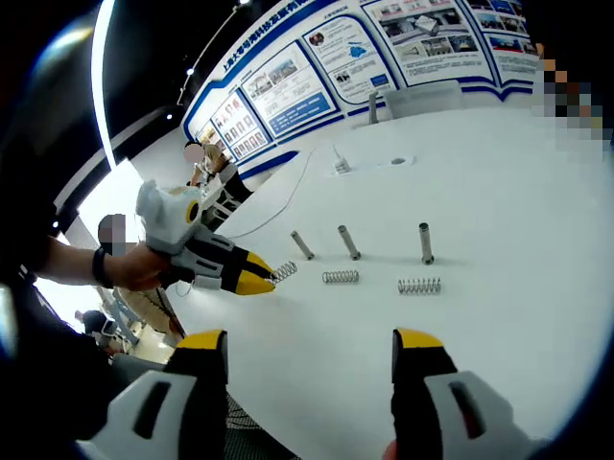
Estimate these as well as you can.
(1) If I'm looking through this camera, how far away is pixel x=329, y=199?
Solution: approx. 0.480 metres
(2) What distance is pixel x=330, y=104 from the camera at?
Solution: approx. 1.980 metres
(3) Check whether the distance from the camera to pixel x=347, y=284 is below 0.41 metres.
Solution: yes
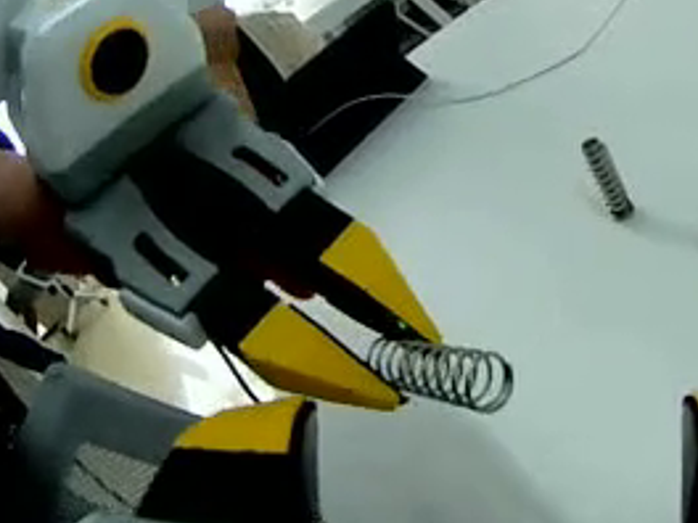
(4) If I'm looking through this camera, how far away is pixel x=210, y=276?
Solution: approx. 0.176 metres
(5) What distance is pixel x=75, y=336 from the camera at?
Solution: approx. 3.565 metres
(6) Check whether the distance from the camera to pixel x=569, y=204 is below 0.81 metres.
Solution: yes
